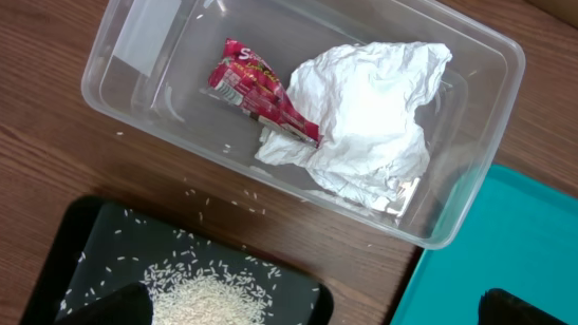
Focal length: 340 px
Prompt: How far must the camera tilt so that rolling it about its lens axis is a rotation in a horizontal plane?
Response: 2°.

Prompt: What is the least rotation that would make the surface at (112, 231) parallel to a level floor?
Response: 1°.

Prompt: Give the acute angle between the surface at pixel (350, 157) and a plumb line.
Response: 83°.

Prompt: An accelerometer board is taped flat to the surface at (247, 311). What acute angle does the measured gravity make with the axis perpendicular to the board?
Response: 0°.

